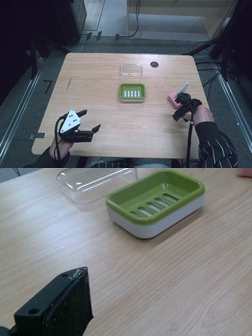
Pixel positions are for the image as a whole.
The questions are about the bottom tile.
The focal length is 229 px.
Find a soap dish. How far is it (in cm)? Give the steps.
Pixel: (155, 199)
Opposite edges: (115, 222), (201, 183)
Apparent span = sqrt((201 - 115)^2 + (222 - 183)^2) = 94 px
True span ≈ 13.6 cm
Distance from the camera = focal length * true span / apparent span = 229 * 13.6 / 94 = 33.1 cm
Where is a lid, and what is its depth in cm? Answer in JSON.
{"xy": [97, 178], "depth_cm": 39.8}
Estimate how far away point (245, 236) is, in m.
0.30
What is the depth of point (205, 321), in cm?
22.6
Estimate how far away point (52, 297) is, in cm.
7.4
